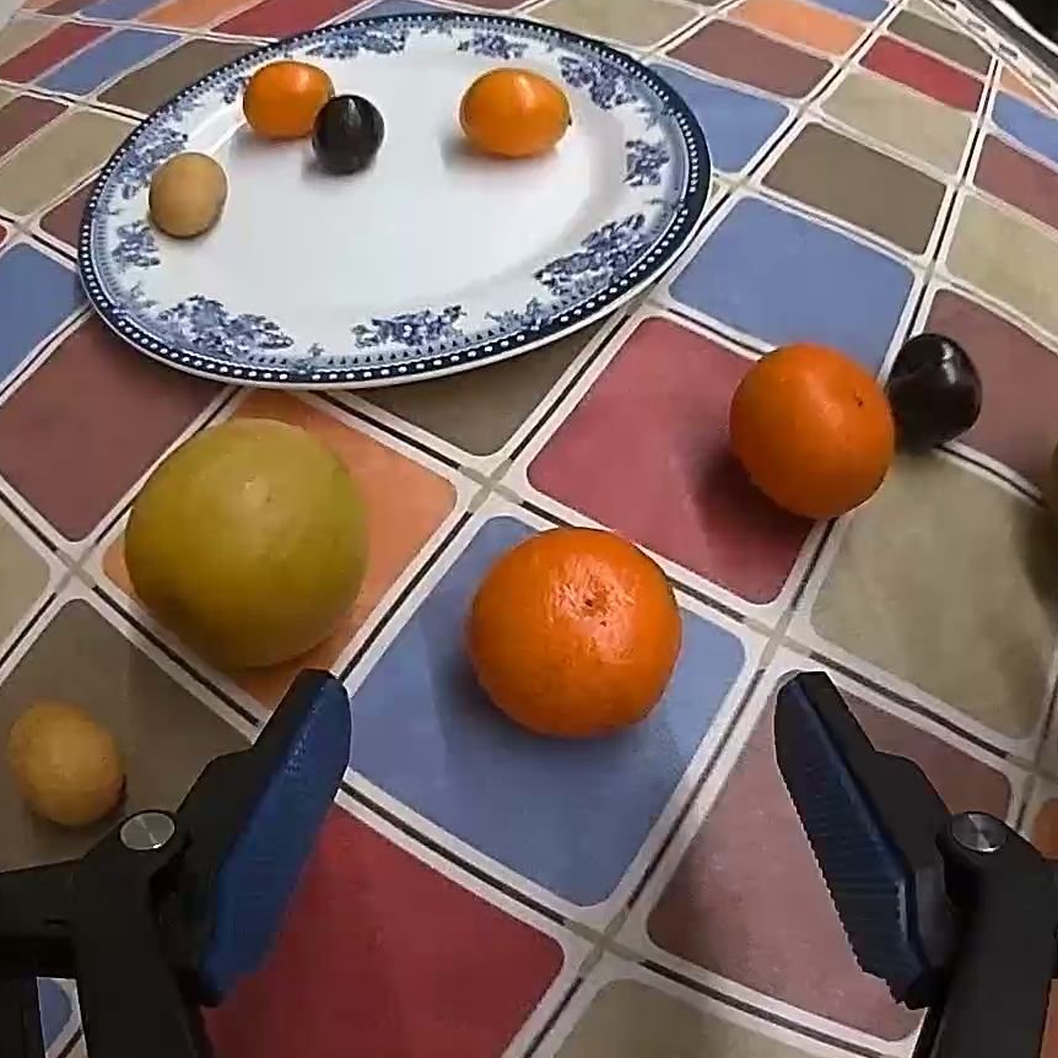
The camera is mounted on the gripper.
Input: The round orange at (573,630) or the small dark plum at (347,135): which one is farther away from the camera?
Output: the small dark plum
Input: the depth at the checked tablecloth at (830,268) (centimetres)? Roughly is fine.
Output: 23 centimetres
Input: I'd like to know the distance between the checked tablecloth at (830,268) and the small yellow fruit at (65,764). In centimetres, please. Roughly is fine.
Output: 25 centimetres
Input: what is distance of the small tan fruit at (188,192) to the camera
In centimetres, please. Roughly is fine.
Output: 21 centimetres
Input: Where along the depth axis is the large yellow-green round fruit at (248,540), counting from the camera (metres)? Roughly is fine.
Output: 0.12 metres
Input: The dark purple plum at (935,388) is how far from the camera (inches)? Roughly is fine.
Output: 7 inches
